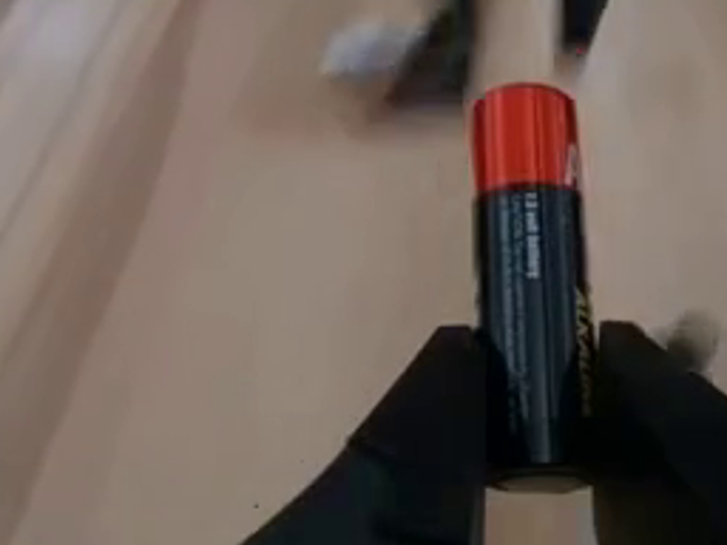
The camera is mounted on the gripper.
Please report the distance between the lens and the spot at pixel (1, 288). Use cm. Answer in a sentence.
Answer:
In camera coordinates, the spot at pixel (1, 288) has a depth of 32.0 centimetres.
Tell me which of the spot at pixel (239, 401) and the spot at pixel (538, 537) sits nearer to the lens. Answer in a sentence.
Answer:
Of the spot at pixel (239, 401) and the spot at pixel (538, 537), the one in front from the camera's view is the spot at pixel (538, 537).
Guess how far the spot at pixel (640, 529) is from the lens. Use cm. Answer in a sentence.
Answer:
The camera is separated from the spot at pixel (640, 529) by 8.1 centimetres.
